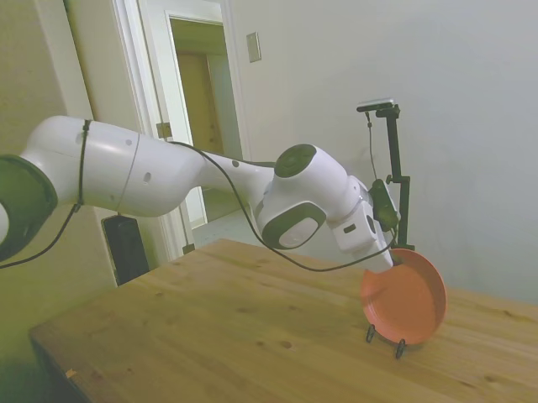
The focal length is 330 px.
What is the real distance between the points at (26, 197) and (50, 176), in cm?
4.6
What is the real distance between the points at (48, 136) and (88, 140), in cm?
3.9
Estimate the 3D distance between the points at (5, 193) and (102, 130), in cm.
12.3
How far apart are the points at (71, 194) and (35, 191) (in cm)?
4.8
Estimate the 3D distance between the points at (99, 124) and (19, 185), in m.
0.115
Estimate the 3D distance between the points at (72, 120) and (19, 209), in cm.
12.2
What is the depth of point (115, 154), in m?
0.385
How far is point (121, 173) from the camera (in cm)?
38.8
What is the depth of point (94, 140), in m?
0.378
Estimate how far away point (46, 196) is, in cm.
34.5
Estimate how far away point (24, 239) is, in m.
0.328
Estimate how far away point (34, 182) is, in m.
0.336
